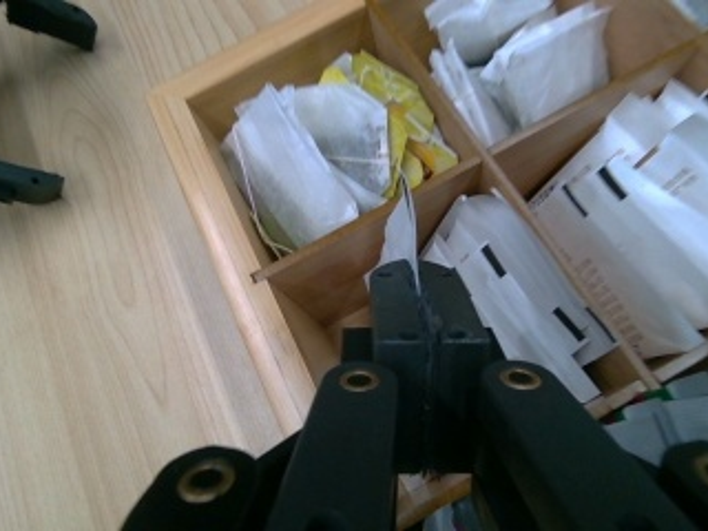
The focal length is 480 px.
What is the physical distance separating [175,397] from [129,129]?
0.471ft

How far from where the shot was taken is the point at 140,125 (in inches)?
10.01

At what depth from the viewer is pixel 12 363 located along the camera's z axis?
0.22 metres

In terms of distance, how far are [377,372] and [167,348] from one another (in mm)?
162

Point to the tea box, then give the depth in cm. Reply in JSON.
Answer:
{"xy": [224, 211], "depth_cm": 13.9}

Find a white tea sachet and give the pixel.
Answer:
(401, 235)

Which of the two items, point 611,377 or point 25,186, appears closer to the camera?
point 611,377

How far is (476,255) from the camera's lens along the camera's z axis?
13.3 cm

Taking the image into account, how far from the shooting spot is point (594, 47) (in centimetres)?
15.6

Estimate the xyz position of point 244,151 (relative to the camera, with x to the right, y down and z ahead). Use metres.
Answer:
(-0.035, -0.036, 0.154)

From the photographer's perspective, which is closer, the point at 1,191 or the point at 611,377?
the point at 611,377

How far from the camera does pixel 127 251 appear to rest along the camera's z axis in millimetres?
231

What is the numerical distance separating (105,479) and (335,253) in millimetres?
143

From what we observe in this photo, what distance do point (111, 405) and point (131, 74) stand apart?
177mm

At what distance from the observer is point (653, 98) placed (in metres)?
0.14

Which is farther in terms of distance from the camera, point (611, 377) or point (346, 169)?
point (346, 169)

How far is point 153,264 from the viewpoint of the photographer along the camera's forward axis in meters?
0.23

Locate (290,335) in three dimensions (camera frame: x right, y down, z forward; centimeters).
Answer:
(-1.6, 1.8, 12.4)

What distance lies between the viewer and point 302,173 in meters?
0.14
